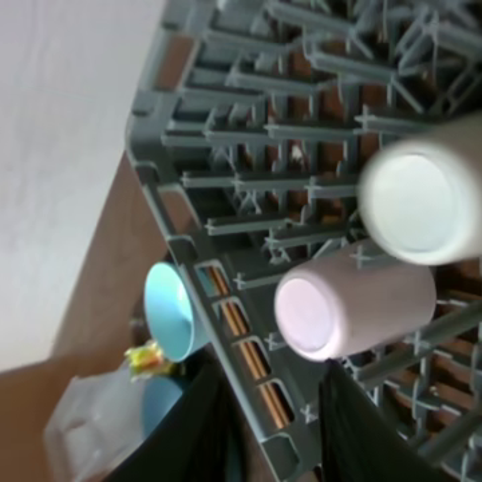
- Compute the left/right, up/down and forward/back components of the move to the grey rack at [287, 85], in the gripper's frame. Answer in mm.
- 16 mm right; 41 mm up; 279 mm forward
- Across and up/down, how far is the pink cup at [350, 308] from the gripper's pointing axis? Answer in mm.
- 46 mm right; 61 mm down
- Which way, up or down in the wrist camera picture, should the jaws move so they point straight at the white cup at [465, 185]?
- up
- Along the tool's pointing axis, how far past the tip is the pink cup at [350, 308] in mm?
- approximately 127 mm
